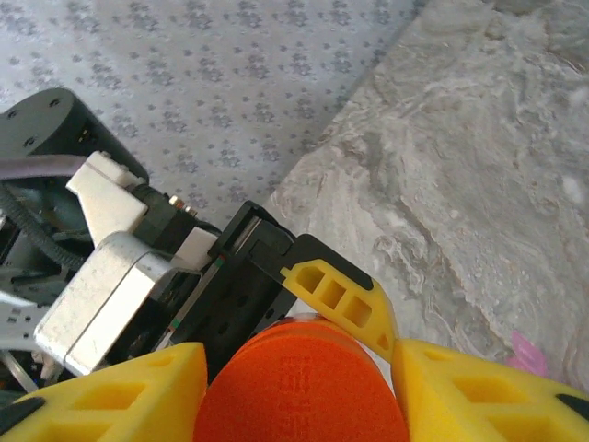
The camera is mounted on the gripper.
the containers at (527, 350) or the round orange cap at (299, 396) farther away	the containers
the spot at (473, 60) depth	50.3 cm
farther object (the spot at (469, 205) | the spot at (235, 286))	the spot at (469, 205)
